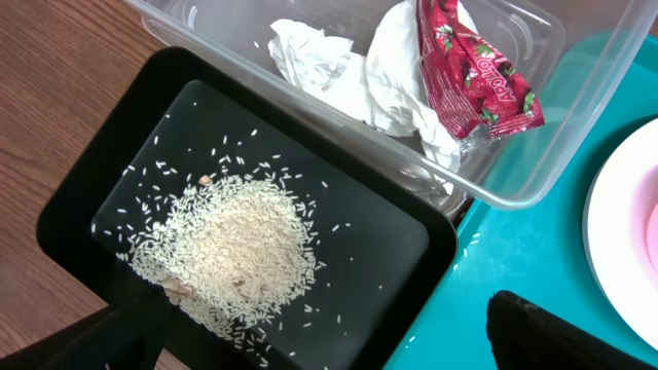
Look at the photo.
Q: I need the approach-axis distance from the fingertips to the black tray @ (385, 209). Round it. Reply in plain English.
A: The remaining forward travel before the fingers are even with the black tray @ (385, 209) is 16 cm.
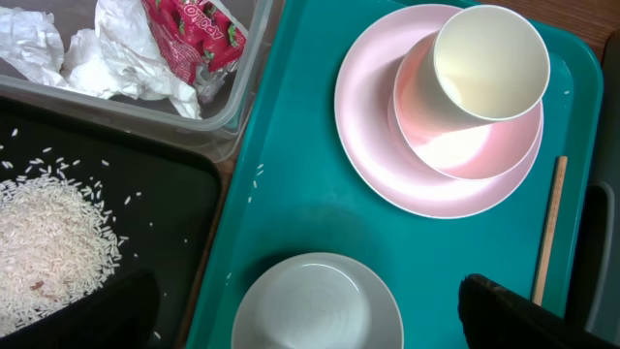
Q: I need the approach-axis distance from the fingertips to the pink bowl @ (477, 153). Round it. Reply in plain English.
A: The remaining forward travel before the fingers are even with the pink bowl @ (477, 153) is 19 cm.
